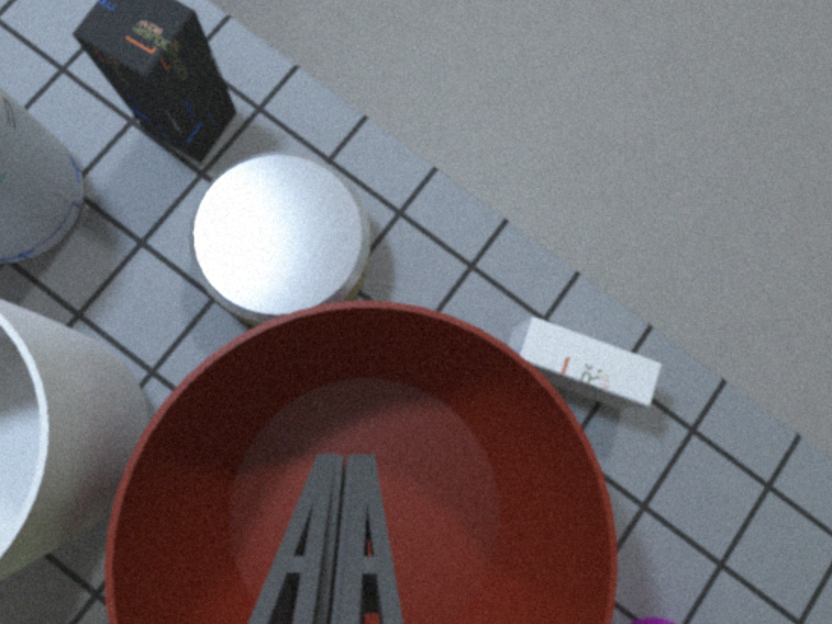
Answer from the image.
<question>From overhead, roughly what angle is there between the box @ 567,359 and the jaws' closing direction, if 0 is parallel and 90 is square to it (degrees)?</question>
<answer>Around 20°</answer>
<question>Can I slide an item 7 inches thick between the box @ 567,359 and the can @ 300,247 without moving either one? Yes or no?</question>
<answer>No</answer>
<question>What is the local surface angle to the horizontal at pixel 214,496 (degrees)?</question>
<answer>Around 59°</answer>
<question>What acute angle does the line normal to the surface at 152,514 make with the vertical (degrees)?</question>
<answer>Around 81°</answer>
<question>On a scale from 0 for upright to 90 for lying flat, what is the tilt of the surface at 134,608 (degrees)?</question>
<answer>Around 3°</answer>
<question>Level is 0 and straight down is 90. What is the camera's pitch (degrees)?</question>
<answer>Around 78°</answer>
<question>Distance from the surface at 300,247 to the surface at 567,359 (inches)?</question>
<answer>Around 5 inches</answer>
